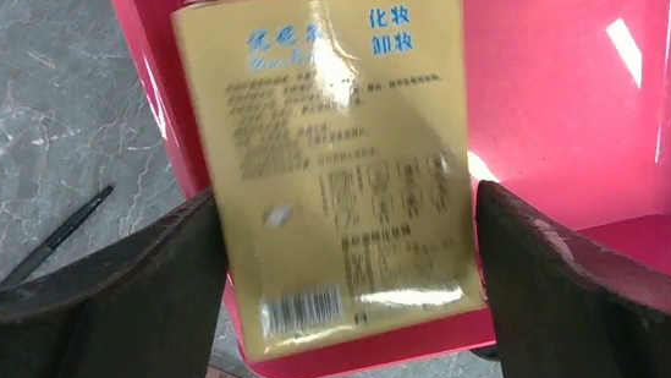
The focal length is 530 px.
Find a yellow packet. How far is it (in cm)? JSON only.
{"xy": [335, 127], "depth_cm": 12.7}
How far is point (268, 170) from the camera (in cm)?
12.6
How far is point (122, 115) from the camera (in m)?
0.217
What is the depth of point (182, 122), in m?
0.142
